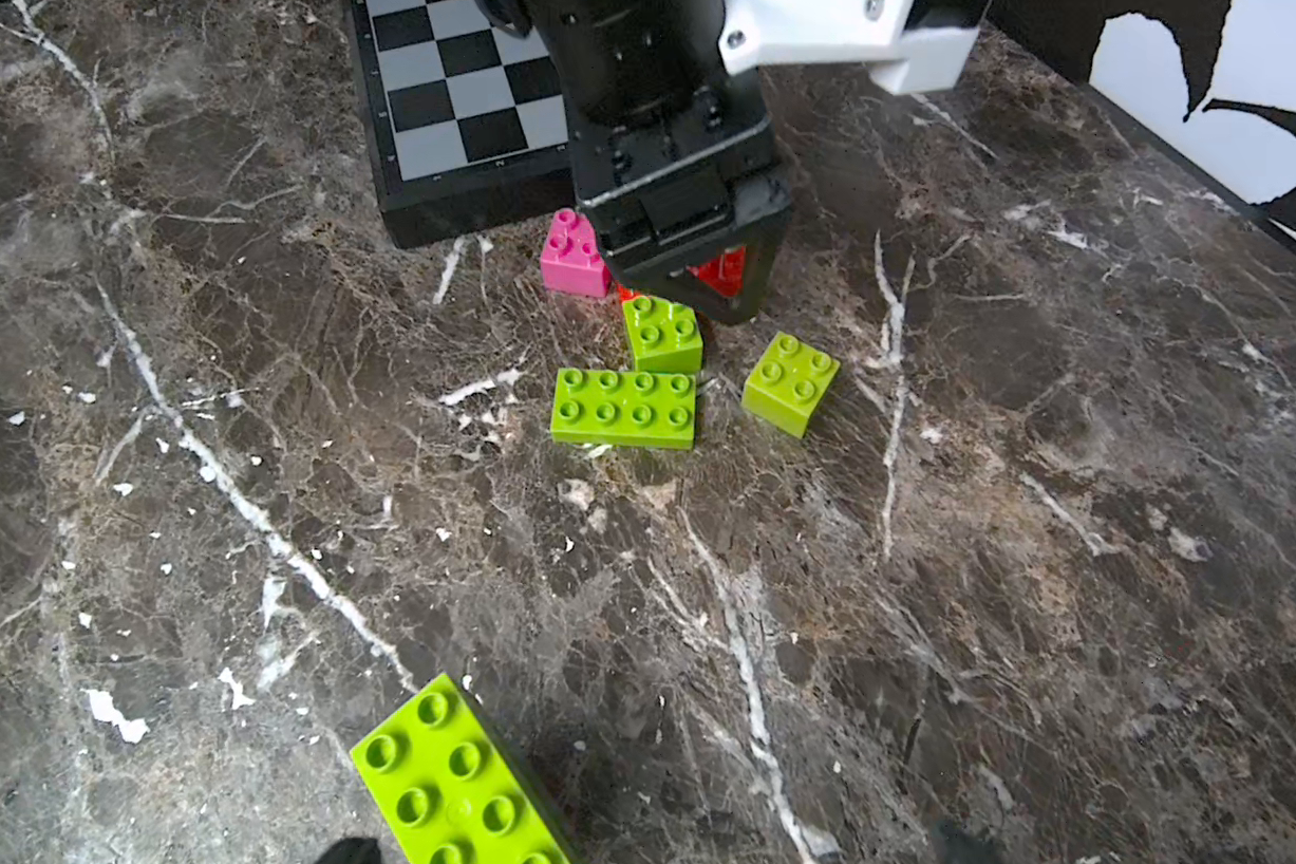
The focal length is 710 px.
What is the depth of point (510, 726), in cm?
27.0
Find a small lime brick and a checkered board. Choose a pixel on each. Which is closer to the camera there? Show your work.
Small lime brick: at (794, 372), depth ~ 31.4 cm
Checkered board: at (463, 108), depth ~ 37.5 cm
Comparison: 31.4 < 37.5
Answer: small lime brick
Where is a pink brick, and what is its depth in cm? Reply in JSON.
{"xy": [576, 270], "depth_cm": 34.4}
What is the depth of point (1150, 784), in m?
0.26
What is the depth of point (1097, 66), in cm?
44.5
